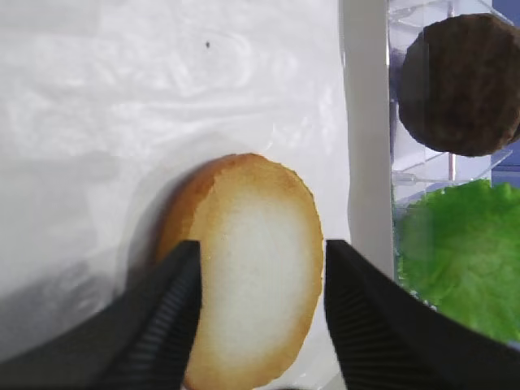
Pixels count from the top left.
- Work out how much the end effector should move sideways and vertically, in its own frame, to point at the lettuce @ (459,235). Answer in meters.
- Go 0.146 meters right and 0.077 meters down.
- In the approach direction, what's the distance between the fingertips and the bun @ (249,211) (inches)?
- 1.6 inches from the fingertips.
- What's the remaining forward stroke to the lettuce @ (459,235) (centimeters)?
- 15.4 centimeters.
